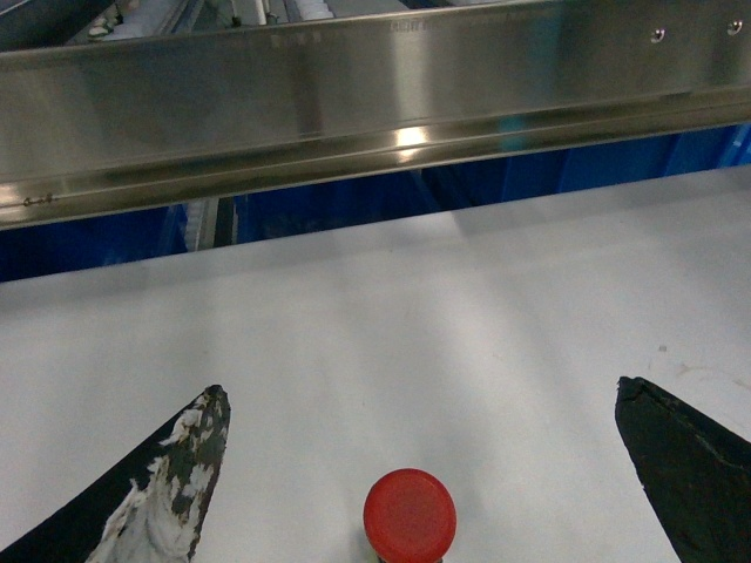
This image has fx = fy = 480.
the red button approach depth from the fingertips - 43 millimetres
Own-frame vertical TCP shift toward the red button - Down
